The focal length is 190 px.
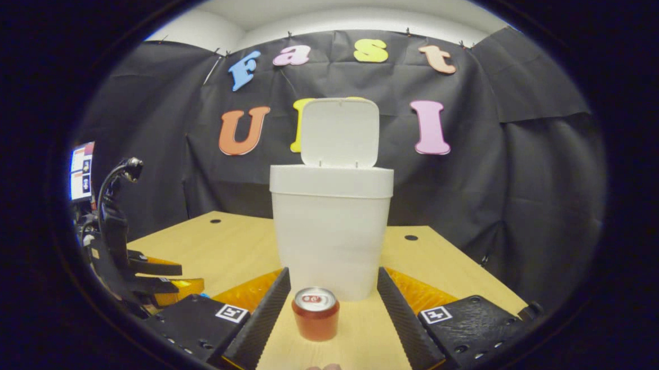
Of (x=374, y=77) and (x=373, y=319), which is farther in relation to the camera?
(x=374, y=77)

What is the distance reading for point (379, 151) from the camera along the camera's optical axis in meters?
0.746

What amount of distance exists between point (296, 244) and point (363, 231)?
0.371ft

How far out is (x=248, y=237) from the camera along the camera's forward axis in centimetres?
59.6

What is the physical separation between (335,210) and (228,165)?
2.684 feet

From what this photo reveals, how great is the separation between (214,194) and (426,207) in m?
1.116

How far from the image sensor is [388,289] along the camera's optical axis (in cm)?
10.9

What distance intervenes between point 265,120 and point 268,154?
21.3cm

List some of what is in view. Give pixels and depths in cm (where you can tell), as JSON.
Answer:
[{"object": "screen", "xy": [81, 170]}, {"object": "bin", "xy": [331, 233], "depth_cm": 26.9}, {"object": "can", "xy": [315, 314], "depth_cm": 17.1}]

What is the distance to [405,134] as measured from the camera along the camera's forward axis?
71.2 centimetres

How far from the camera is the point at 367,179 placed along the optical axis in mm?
248

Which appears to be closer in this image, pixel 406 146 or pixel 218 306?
pixel 218 306

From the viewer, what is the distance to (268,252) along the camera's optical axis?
494mm

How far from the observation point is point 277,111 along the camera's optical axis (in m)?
0.817

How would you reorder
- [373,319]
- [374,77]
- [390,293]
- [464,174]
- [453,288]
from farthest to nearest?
1. [374,77]
2. [464,174]
3. [453,288]
4. [373,319]
5. [390,293]

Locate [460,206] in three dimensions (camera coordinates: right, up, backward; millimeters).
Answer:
(619, -109, -679)

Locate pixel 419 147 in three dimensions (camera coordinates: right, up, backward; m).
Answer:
(0.387, 0.188, -0.690)

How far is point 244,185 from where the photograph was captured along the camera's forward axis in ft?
2.743
